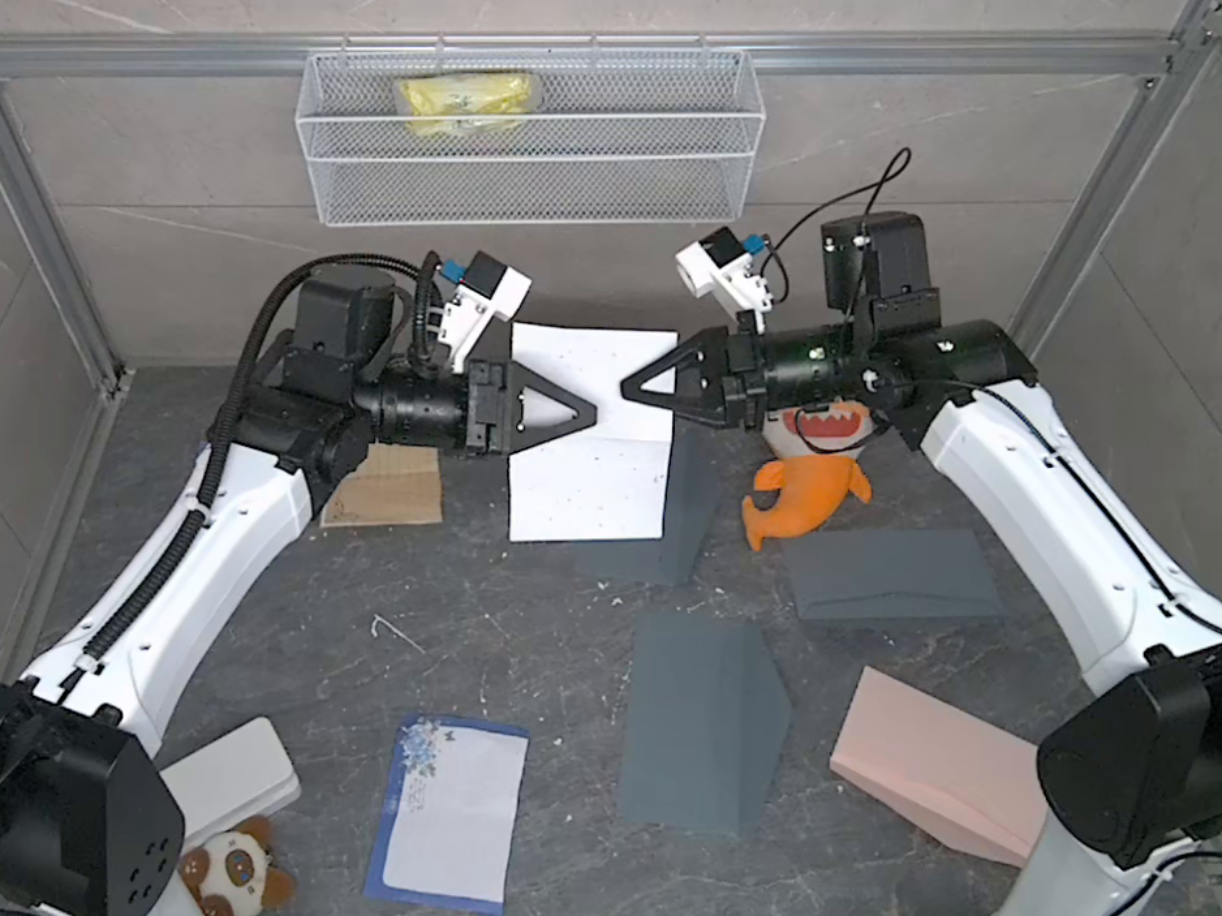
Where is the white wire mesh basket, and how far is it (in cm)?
(456, 136), 90.7 cm
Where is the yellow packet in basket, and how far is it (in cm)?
(480, 107), 85.5 cm
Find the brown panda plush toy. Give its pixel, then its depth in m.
(233, 878), 0.800 m
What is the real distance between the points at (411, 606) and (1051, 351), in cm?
88.2
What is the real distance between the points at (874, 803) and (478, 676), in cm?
38.6
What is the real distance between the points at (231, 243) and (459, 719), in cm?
60.5
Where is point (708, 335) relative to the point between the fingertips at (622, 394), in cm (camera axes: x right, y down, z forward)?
5.9, -4.1, -2.7
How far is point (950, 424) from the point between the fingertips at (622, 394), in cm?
23.2
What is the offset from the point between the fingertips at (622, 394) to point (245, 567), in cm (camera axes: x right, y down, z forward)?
-23.4, 10.7, -17.5
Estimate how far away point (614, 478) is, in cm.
72.1
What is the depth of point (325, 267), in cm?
65.1
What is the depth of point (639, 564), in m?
1.034
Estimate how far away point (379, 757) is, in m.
0.905
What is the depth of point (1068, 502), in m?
0.519
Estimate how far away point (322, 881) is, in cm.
83.5
